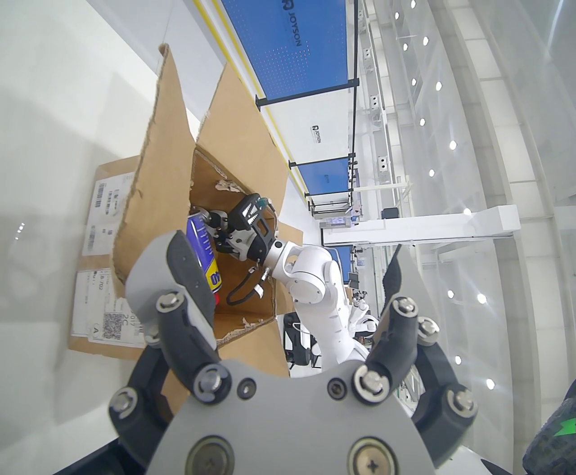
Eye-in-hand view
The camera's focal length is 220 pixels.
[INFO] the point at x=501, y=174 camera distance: 13 ft
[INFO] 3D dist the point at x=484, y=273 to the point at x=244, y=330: 20 ft
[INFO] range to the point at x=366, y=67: 19 ft
